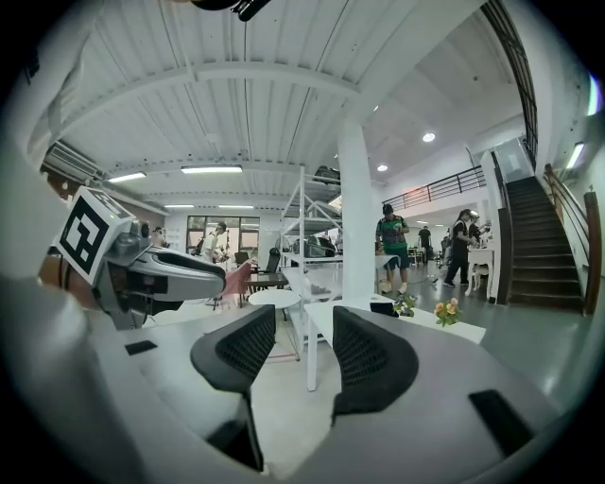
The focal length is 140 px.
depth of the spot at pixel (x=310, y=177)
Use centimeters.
147.2 cm
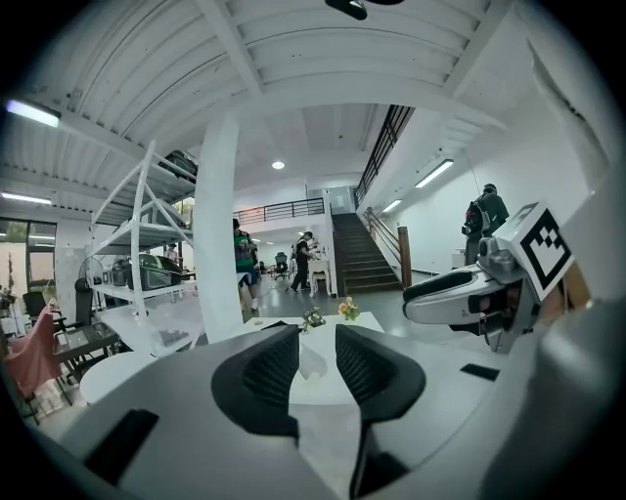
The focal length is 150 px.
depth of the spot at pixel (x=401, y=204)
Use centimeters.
410.5 cm
